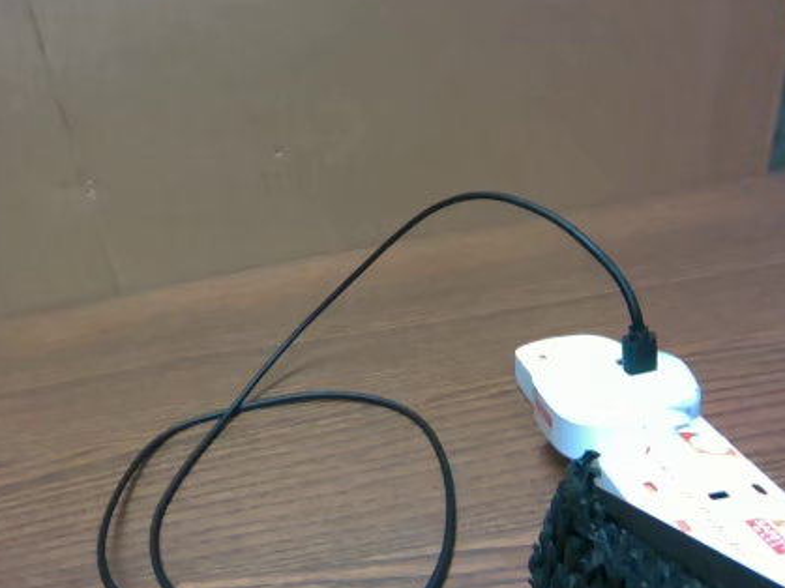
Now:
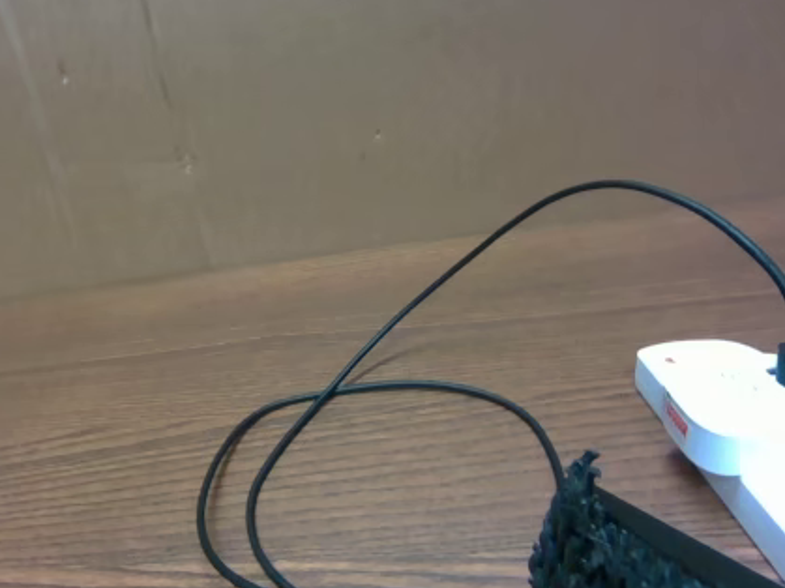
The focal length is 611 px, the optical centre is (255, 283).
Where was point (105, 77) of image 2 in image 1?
[0, 104]
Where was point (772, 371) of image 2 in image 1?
[620, 362]
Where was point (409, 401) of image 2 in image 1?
[310, 413]
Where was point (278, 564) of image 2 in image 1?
[180, 587]
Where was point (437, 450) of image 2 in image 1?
[336, 459]
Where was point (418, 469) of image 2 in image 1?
[318, 479]
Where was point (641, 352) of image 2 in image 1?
[519, 351]
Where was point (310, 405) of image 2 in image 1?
[214, 424]
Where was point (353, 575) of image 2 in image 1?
out of view
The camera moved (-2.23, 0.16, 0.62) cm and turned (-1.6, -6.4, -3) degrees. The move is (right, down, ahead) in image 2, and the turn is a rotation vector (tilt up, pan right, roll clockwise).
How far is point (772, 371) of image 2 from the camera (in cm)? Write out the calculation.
In image 1: (620, 362)
Lens distortion: too large to triangulate
Depth ≈ 27.1 cm
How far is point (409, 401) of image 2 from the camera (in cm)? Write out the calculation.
In image 1: (310, 413)
Lens distortion: small
Without the rotation = (310, 413) rotated by (1.6, 6.4, 3) degrees = (373, 402)
Disparity in x = 373 − 409 = -36 px
Pixels from centre = 373 − 255 = 118 px
Depth = (focal length × move right − pixels from centre × move ahead) / disparity = (611 × (-2.23) − 118 × 0.62) / (-36) = (-1362.53 − 73.16) / (-36) = -1435.69 / (-36) = 39.9 cm
